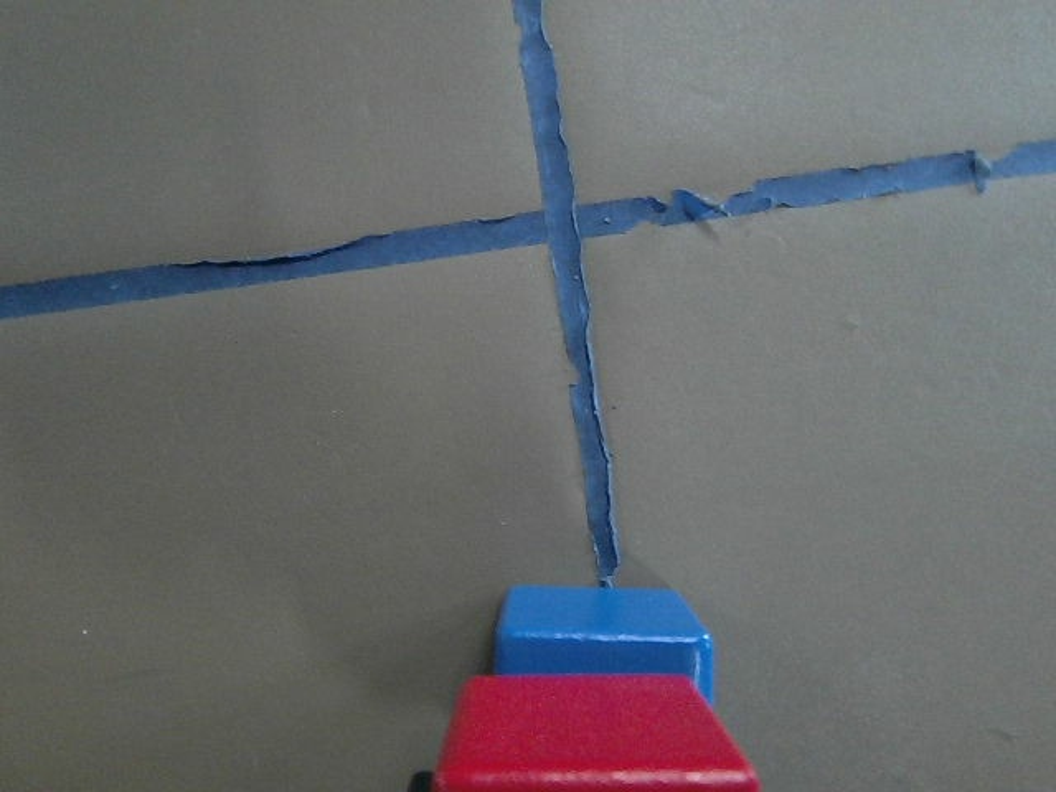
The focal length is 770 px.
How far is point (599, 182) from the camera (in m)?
0.23
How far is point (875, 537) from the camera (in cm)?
22.4
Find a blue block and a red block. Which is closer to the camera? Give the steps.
Blue block: at (603, 634), depth ≈ 17.8 cm
Red block: at (586, 733), depth ≈ 13.8 cm
Comparison: 13.8 < 17.8
Closer: red block
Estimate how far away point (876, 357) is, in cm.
22.6
